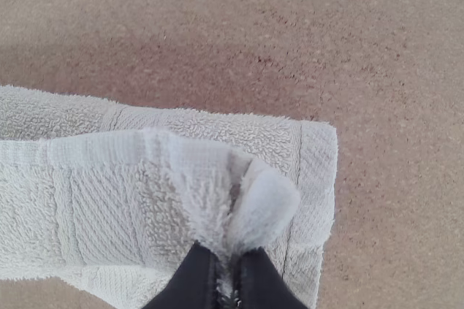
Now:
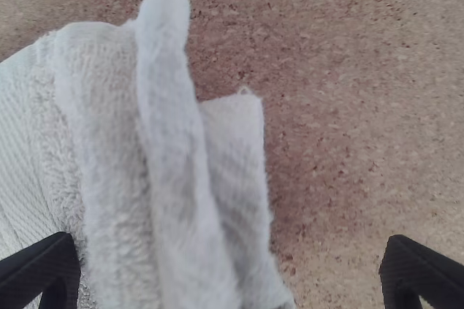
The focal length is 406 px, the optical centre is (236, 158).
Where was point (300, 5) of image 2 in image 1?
[350, 84]
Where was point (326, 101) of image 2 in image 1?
[356, 141]
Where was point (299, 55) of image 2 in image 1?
[345, 112]
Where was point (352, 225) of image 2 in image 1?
[362, 220]
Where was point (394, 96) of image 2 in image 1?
[394, 146]
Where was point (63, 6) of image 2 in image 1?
[201, 42]
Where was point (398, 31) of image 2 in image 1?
[401, 109]
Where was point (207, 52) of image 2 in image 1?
[294, 98]
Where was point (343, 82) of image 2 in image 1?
[367, 133]
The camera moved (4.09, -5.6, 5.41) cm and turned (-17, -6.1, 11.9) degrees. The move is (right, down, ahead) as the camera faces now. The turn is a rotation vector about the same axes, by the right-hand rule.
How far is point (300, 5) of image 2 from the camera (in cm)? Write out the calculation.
Same point in image 1: (350, 84)
Lens distortion: too large to triangulate
Depth ~ 10.3 cm
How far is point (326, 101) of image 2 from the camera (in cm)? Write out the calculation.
Same point in image 1: (356, 141)
Lens distortion: too large to triangulate
Depth ~ 10.6 cm
